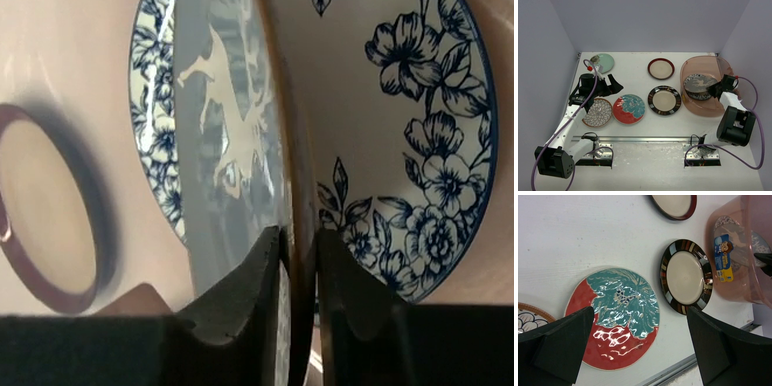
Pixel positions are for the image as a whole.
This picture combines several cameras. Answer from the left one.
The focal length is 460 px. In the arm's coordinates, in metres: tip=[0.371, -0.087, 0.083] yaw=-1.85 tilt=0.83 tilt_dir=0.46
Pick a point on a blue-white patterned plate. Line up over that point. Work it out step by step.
Blue-white patterned plate: at (425, 97)
Where the gripper would land: (396, 184)
Offset right in the picture ≈ 0.012 m
Offset up in the picture ≈ 0.040 m
Picture right, in the arm's axes = (cos(yaw), sin(yaw)) = (cos(-1.85), sin(-1.85)) = (-0.276, -0.961)
Picture up, in the arm's axes = (-sin(yaw), cos(yaw)) = (0.961, -0.276)
Move = offset right × picture right + offset up × picture up = 0.012 × (-0.276, -0.961) + 0.040 × (0.961, -0.276) = (0.035, -0.023) m
New position = tip + move = (0.371, -0.087) + (0.035, -0.023) = (0.406, -0.110) m
Distance to move = √(0.035² + (-0.023)²) = 0.042 m
Lined up before moving (within 0.02 m)? 0.042 ≥ 0.02, so no
